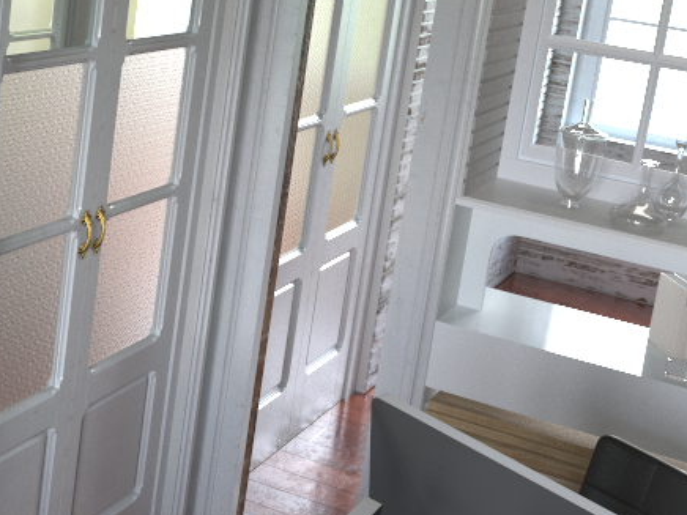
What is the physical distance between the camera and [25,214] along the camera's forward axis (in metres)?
3.07

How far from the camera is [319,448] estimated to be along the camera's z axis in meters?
5.04

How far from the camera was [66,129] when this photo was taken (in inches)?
124

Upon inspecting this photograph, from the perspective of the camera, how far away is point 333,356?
5.29 meters

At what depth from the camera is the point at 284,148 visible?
3.92 metres

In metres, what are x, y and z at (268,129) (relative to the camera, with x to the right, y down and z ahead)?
(-0.21, -0.36, 3.89)

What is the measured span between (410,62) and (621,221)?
181 centimetres

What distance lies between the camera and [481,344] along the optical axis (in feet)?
12.5

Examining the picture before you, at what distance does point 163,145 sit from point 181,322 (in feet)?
1.86

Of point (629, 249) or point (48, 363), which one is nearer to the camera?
point (48, 363)

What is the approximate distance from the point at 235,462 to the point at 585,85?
1472 millimetres

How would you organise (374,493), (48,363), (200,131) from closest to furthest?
1. (374,493)
2. (48,363)
3. (200,131)

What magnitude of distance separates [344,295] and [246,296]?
4.22 ft

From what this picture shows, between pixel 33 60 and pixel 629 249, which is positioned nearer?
pixel 33 60

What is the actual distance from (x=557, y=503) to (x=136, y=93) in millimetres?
1782

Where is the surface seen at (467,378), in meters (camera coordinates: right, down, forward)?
(0.32, 0.32, 3.84)

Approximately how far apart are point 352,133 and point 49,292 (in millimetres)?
1929

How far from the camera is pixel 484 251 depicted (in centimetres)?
394

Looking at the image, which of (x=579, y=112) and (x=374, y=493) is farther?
(x=579, y=112)

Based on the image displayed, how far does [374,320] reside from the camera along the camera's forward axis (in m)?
5.53

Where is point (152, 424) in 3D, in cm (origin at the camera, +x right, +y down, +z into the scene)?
(-54, 47, 393)

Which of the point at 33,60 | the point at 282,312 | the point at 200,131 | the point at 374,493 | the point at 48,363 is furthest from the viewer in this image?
the point at 282,312

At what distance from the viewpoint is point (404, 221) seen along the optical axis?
150 inches
